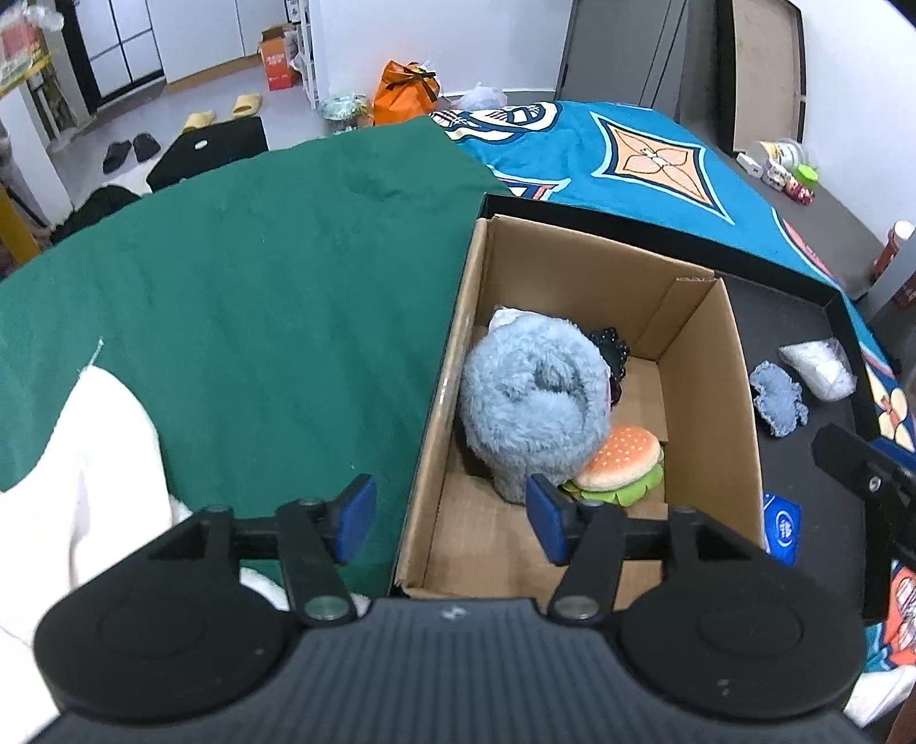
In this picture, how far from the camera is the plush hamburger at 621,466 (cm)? about 21.2cm
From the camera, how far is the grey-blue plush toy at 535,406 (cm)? about 19.4cm
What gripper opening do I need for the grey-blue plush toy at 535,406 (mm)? about 77mm
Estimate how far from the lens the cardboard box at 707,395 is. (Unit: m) about 0.215m
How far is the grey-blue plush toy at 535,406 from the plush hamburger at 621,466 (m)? about 0.065m
